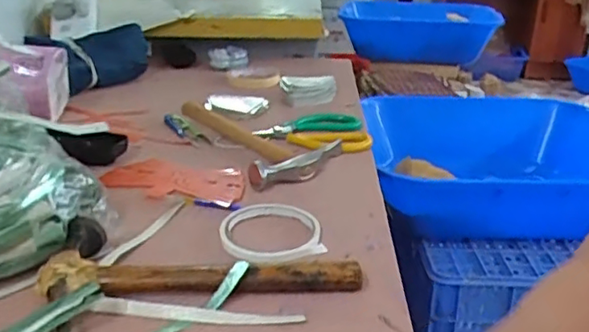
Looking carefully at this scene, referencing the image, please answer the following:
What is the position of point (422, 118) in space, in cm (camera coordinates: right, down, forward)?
(32.0, -11.9, 147.6)

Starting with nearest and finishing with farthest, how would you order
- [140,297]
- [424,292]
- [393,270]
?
[140,297], [393,270], [424,292]

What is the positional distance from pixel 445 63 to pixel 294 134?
1390mm

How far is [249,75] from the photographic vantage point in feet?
3.474

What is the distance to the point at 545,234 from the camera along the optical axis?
1.204 meters

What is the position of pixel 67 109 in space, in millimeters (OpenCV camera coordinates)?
(-323, -81, 842)

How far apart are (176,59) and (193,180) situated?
1.684 feet

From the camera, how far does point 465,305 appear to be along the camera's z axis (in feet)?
3.667

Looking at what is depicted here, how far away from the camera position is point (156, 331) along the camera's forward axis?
0.409 m

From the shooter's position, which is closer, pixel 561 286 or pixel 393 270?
pixel 561 286

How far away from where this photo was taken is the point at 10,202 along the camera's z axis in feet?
1.445

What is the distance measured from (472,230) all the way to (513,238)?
9.0 cm

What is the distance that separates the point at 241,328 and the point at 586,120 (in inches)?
47.40

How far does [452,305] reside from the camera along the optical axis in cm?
111.6

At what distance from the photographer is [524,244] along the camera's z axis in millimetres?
1199

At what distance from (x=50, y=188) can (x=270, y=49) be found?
2.397ft

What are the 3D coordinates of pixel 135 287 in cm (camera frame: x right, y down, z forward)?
(-11.8, 9.0, 44.0)

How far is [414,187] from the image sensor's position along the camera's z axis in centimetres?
114.9

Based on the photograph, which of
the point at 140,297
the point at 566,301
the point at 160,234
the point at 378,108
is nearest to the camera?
the point at 566,301

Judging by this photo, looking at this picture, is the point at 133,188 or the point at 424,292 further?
the point at 424,292

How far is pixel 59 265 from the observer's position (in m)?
0.433

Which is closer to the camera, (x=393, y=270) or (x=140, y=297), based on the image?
(x=140, y=297)

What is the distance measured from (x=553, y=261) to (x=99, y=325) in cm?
100.9
